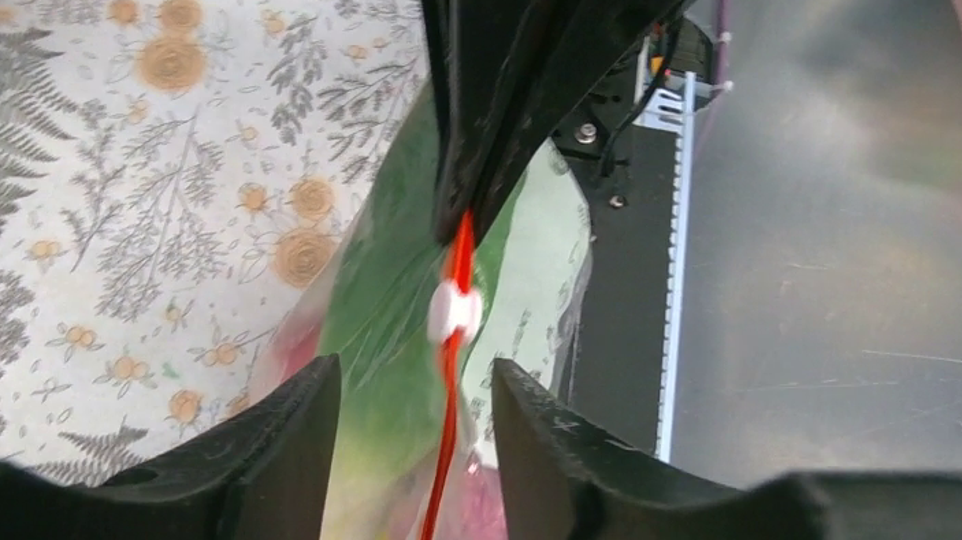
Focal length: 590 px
- gripper advance to level with the white slider at <456, 308>: 0.8cm
- the metal sheet at <839, 349> side-to-side offset from the fingertips: right 29.0cm
- remaining TCP advance to the metal sheet at <839, 349>: 14.9cm
- hand lateral shift for the white slider at <456, 308>: right 1.1cm
